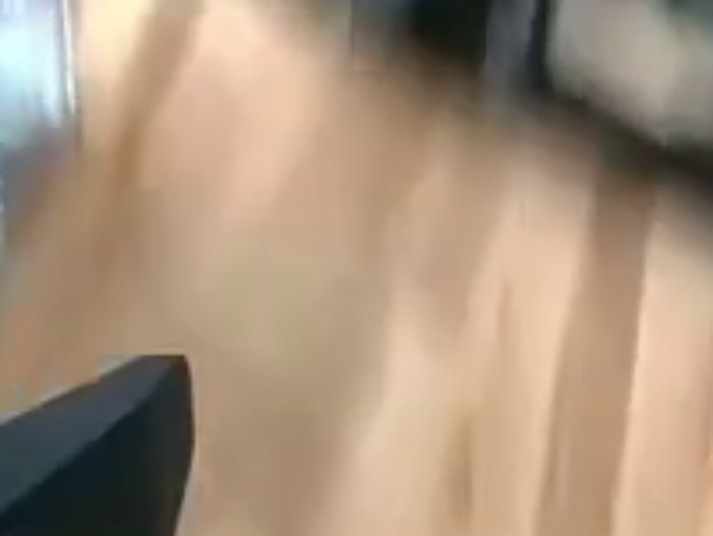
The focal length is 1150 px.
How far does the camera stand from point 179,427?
4.30 inches

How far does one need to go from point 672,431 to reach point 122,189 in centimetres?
31.2

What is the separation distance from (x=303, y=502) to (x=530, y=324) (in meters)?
0.187

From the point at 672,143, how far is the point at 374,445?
13.26 inches

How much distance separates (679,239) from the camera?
73.1cm

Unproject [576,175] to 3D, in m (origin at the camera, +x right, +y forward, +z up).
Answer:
(0.143, 0.728, 0.059)

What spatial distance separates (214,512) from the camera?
18.45 inches

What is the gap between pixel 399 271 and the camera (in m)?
0.600

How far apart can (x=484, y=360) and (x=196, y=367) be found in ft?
0.506

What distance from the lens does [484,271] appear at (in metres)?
0.629

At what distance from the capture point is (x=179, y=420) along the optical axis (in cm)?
10.9

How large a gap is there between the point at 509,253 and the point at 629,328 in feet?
0.272

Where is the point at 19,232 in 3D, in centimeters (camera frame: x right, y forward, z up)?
(-14.2, 51.5, 1.6)

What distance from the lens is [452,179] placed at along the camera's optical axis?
0.670m

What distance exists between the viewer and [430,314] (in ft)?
1.941

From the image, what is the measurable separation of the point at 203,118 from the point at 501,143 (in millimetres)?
198

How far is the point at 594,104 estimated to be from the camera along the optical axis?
74.8cm

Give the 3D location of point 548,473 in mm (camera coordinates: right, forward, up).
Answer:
(94, 555, -99)
